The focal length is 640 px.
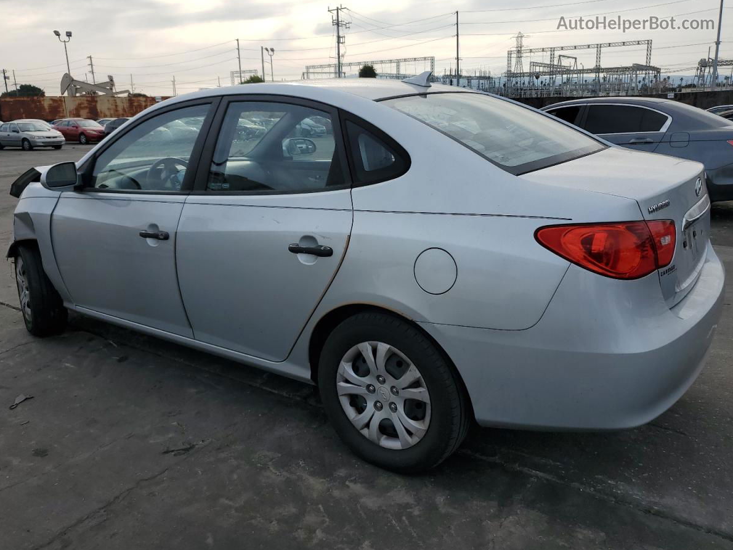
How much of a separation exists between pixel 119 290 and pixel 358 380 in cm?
173

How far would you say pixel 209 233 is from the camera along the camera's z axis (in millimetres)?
3034

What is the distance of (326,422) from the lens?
318 cm

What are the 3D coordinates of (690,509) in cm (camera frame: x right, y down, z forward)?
(122, 88, 241)

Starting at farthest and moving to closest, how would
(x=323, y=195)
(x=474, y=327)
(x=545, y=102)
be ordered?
1. (x=545, y=102)
2. (x=323, y=195)
3. (x=474, y=327)

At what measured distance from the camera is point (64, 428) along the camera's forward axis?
321 cm

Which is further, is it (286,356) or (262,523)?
(286,356)

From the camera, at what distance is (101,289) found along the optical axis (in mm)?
3762

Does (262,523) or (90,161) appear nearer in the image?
(262,523)

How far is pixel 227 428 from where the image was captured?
124 inches

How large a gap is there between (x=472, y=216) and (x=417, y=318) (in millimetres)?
428

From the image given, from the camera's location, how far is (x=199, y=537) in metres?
2.36

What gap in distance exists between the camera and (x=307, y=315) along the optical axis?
276cm

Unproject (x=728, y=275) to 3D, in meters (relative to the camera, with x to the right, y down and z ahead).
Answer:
(3.08, 0.00, 5.45)

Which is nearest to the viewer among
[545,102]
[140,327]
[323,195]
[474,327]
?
[474,327]

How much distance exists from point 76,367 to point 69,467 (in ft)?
4.04

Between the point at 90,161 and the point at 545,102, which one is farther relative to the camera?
the point at 545,102

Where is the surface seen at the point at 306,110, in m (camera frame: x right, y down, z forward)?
(-0.27, -0.75, 2.88)

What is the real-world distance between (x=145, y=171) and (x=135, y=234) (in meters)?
0.39

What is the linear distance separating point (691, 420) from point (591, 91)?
43875mm

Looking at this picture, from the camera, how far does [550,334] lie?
2.17 meters

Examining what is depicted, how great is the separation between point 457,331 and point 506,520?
2.42 ft

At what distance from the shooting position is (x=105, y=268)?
366 centimetres
